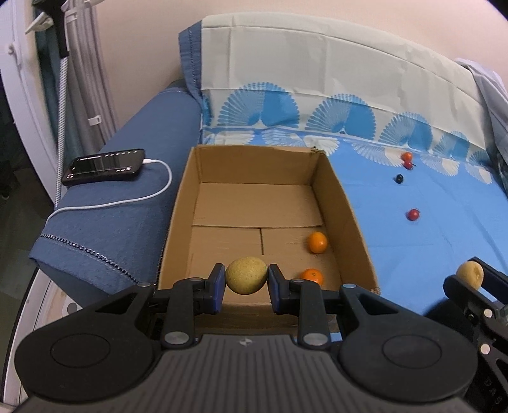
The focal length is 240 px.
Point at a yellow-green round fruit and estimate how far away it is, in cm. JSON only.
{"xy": [246, 275], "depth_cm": 13.2}
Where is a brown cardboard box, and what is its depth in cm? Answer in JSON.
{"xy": [348, 219], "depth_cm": 37.1}
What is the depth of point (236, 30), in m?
0.585
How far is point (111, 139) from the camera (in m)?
0.452
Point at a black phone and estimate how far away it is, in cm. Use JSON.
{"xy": [103, 166], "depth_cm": 35.5}
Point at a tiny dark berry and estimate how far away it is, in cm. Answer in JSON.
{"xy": [399, 179], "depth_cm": 61.5}
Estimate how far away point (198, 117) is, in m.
0.673
